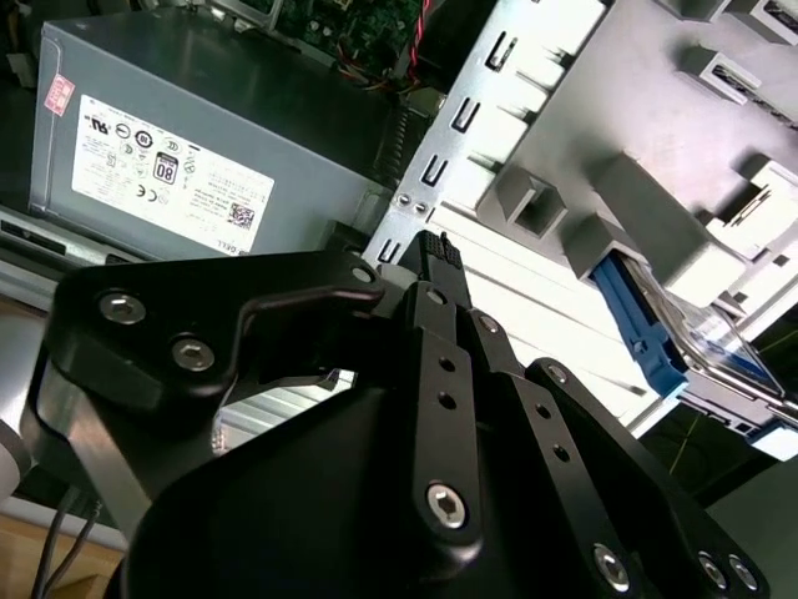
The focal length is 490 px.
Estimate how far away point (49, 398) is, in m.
0.076
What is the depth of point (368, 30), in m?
0.292
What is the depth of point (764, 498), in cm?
163.5
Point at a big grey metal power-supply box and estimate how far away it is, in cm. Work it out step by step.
Position in the image: (195, 140)
Edge pixels: (37, 124), (386, 149)
Apparent size = √((386 - 37)² + (149 - 124)²) = 350 px
Real size ≈ 14.3 cm
Distance = focal length · real size / apparent size = 490 · 14.3 / 350 = 20.0 cm
